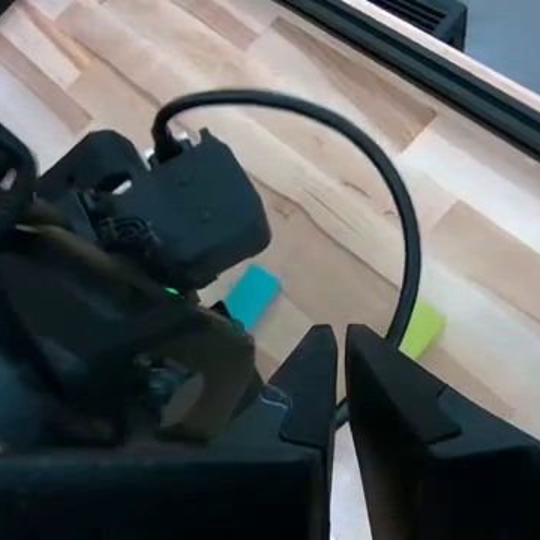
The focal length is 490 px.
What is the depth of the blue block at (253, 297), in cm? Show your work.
Real size ≈ 2.8 cm
Edges: (235, 284), (266, 306)
Apparent size = √((266 − 235)² + (306 − 284)²) = 38 px
Depth = focal length × real size ÷ apparent size = 490 × 2.8 ÷ 38 = 36.1 cm
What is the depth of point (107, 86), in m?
0.451
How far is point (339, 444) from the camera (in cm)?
31.0
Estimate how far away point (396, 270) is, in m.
0.333
